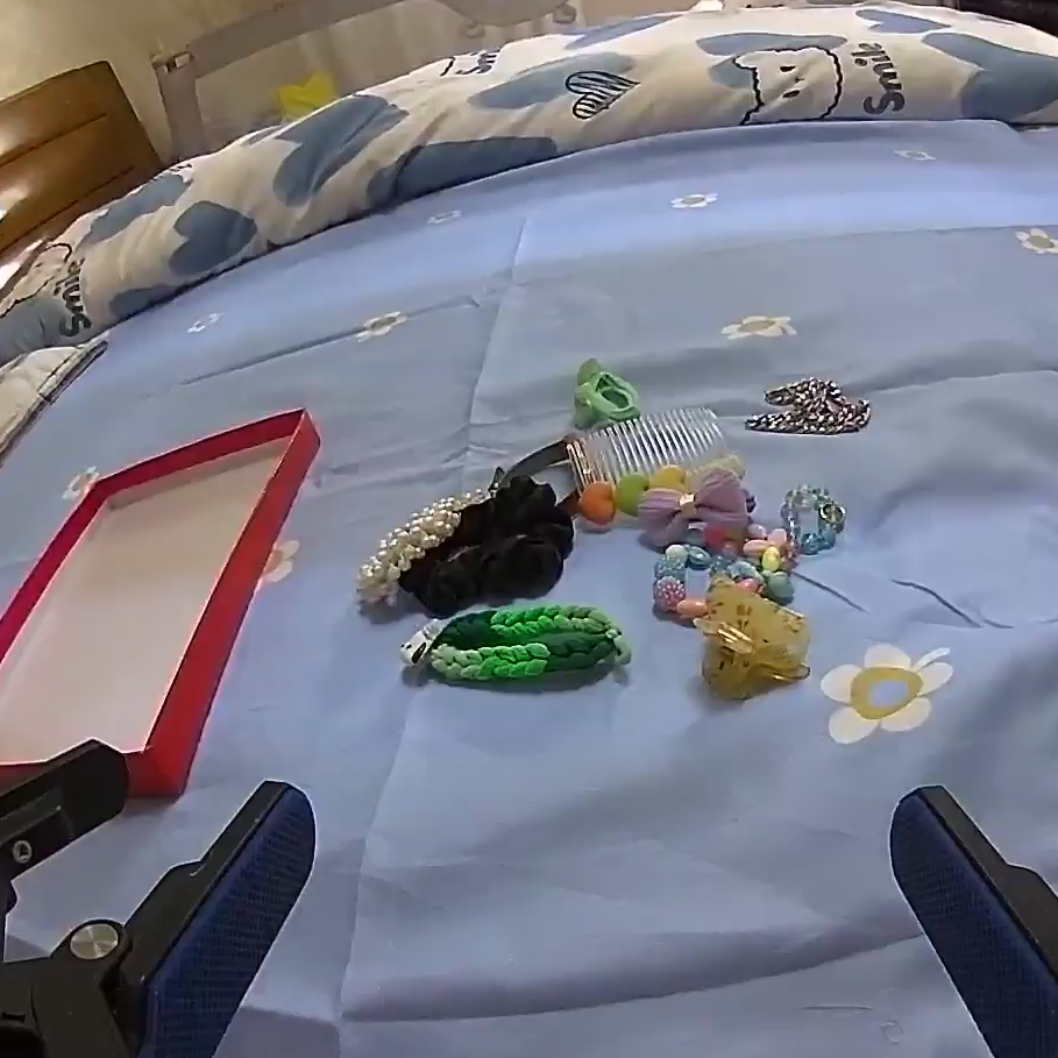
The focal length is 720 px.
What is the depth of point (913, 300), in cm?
44.1
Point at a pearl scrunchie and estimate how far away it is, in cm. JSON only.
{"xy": [409, 544], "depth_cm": 31.0}
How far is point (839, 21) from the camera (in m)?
0.811
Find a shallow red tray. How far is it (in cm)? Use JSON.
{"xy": [118, 602], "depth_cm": 38.4}
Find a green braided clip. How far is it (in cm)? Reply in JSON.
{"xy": [525, 648], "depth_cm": 26.9}
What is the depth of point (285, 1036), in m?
0.176
